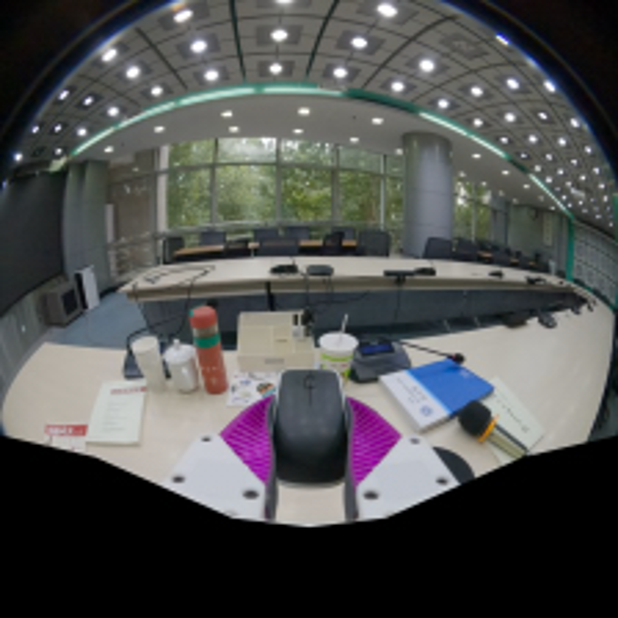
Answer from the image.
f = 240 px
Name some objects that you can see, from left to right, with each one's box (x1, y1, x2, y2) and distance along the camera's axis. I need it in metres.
- white paper cup: [130, 337, 166, 389], 0.491 m
- white bottle: [166, 339, 199, 392], 0.521 m
- red bottle: [190, 306, 229, 395], 0.505 m
- beige desk organizer box: [237, 312, 317, 372], 0.700 m
- white paper cup: [320, 331, 359, 381], 0.550 m
- blue and white book: [381, 359, 494, 433], 0.528 m
- black and orange microphone: [458, 400, 527, 458], 0.388 m

